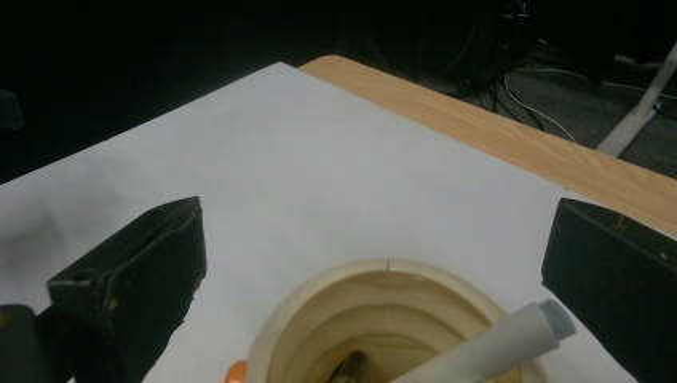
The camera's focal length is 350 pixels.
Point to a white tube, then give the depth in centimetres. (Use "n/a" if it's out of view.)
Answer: 487,342, 10 cm
